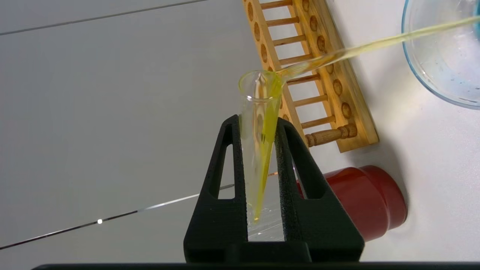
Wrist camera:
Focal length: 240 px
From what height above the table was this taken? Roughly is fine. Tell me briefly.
It's 7 inches up.
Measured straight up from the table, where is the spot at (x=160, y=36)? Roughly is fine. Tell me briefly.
It's 9 inches up.
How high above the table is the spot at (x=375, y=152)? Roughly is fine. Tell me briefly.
Its height is 0 inches.
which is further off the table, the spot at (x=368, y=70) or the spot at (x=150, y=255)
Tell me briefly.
It's the spot at (x=150, y=255).
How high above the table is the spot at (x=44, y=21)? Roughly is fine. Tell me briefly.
It's 17 inches up.
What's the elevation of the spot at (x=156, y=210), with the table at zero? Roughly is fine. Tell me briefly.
It's 12 inches up.
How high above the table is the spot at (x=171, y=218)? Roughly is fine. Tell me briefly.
It's 11 inches up.
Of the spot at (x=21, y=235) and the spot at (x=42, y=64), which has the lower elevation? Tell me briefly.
The spot at (x=42, y=64) is lower.
